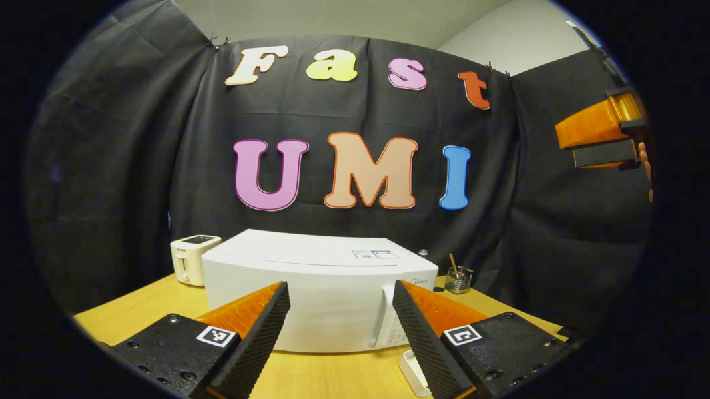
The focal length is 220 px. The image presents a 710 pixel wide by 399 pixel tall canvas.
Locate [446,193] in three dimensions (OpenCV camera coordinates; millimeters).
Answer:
(382, -23, 836)

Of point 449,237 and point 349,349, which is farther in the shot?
point 449,237

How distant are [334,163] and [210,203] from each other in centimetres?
54.7

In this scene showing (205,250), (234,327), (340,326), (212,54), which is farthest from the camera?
(212,54)

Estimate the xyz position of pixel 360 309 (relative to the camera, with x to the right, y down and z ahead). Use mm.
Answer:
(13, 214, 322)

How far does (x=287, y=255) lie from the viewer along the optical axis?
376 mm

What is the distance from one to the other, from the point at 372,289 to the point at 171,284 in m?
0.660

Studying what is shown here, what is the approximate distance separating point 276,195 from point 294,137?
0.267 metres

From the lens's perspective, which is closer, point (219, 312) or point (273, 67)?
point (219, 312)

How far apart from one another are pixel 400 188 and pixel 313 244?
454mm

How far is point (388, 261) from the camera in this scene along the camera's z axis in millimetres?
387

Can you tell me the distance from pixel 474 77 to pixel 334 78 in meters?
0.784

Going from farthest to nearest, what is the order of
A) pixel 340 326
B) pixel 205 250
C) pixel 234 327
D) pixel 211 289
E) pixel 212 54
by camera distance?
pixel 212 54 → pixel 205 250 → pixel 340 326 → pixel 211 289 → pixel 234 327

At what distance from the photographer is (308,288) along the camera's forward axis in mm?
303

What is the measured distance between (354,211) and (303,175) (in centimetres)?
24.2

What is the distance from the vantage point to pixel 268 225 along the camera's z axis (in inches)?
29.97

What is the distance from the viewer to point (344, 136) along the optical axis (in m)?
0.777

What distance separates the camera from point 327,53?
2.666 ft

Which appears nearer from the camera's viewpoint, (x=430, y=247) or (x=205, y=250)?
(x=205, y=250)

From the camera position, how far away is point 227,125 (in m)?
0.744

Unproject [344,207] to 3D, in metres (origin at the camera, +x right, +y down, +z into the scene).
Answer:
(-0.038, 0.032, 0.782)

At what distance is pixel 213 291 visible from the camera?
0.270 metres

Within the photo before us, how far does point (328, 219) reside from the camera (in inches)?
30.68
